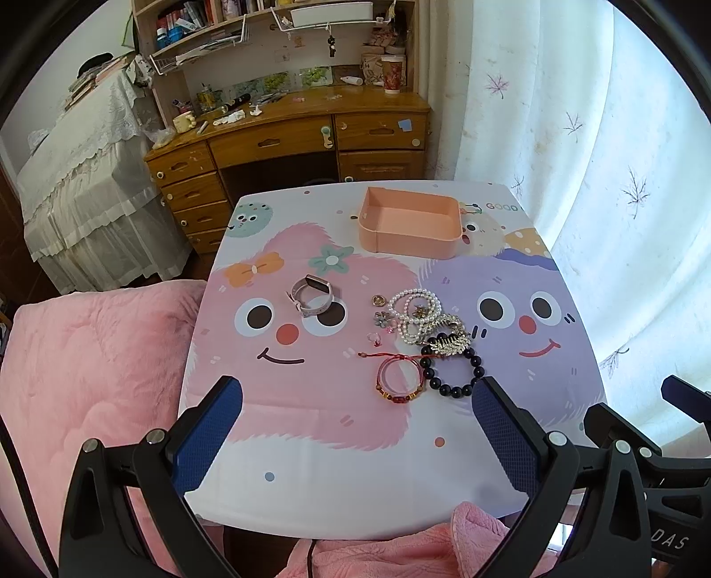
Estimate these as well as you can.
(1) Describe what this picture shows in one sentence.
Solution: A pair of black robot grippers is positioned over a table with a cartoon-print cover, holding a watch, a pile of bracelets and an empty peach tray, with a wooden desk and pale curtains behind.
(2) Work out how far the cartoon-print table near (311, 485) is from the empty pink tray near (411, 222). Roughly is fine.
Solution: 461 mm
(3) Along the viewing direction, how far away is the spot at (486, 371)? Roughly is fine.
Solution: 334 mm
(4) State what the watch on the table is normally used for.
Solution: Telling the time.
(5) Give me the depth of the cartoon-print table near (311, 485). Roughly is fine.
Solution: 271 mm
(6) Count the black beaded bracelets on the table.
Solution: There is one black beaded bracelet.
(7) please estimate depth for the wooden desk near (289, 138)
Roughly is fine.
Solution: 853 mm
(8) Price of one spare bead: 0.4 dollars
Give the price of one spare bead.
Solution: One spare bead costs 0.4 dollars.
